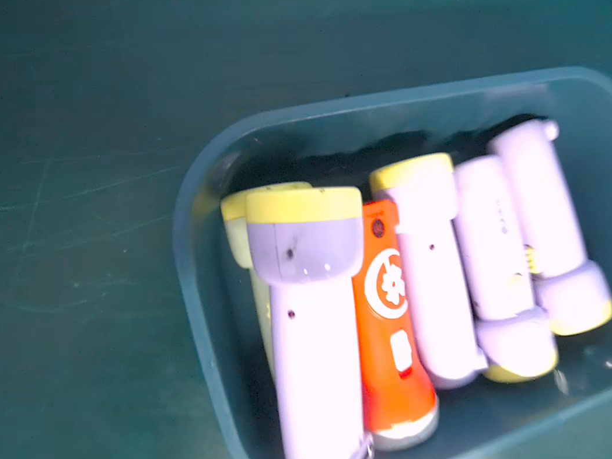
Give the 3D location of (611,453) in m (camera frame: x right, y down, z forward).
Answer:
(0.231, 0.159, 0.245)

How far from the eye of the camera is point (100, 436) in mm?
222

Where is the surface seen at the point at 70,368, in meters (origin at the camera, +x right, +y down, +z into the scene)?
(-0.117, 0.068, 0.223)

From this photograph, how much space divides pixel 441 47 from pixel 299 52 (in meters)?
0.089

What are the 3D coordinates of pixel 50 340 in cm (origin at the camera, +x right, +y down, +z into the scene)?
(-12.5, 5.4, 22.3)

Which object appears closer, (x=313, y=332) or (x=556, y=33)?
(x=313, y=332)

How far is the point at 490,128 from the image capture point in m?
0.228

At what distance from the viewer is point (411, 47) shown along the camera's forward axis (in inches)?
9.55

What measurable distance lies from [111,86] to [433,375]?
0.220 m

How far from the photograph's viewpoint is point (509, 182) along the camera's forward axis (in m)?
0.209

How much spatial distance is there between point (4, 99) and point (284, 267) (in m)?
0.167

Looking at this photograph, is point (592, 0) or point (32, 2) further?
point (592, 0)

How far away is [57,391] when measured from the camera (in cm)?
22.2

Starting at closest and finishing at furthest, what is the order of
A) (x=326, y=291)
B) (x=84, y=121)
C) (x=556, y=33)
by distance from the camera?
(x=326, y=291), (x=84, y=121), (x=556, y=33)

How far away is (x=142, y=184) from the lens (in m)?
0.229

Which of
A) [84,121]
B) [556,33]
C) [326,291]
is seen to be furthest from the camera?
[556,33]

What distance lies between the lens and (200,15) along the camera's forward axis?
23.5cm

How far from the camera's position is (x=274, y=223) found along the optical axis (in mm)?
156

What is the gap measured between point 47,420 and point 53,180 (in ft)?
0.371

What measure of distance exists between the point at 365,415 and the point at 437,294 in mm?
69

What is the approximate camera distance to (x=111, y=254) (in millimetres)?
226

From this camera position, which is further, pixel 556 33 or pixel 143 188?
pixel 556 33

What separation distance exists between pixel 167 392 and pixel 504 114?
0.237 m
